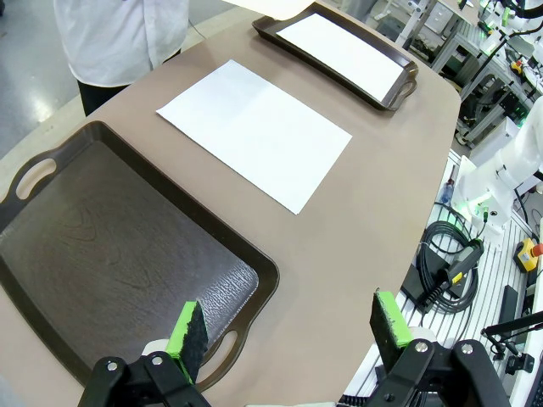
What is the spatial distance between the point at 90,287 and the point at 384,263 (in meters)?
0.440

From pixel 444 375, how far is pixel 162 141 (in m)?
0.482

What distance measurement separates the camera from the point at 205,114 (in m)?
0.510

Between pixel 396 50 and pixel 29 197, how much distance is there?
901mm

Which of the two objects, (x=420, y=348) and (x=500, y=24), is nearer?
(x=420, y=348)

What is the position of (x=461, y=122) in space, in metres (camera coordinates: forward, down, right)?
(1.969, -0.649, 1.473)

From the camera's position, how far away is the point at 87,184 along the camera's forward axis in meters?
0.405

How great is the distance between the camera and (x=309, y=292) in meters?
0.421

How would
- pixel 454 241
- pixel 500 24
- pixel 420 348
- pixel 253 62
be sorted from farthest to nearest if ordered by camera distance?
pixel 500 24 > pixel 454 241 > pixel 253 62 > pixel 420 348

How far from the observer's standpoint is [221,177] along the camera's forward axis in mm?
466

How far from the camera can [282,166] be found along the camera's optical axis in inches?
19.71

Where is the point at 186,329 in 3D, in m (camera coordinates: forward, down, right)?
(0.109, 0.047, -0.032)

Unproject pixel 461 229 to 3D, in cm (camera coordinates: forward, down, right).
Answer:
(73.0, 6.1, 52.9)

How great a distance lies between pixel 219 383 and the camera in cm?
34.2

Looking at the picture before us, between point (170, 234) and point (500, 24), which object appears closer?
point (170, 234)

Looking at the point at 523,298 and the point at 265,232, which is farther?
the point at 523,298

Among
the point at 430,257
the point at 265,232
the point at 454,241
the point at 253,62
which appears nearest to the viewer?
the point at 265,232

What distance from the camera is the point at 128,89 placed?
50.2cm

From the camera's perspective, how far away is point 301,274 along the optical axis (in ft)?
1.411

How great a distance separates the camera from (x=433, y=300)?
23.24 inches

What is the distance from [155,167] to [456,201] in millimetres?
772

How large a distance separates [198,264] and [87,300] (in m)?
0.160

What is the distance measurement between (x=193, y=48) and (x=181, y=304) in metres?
0.513
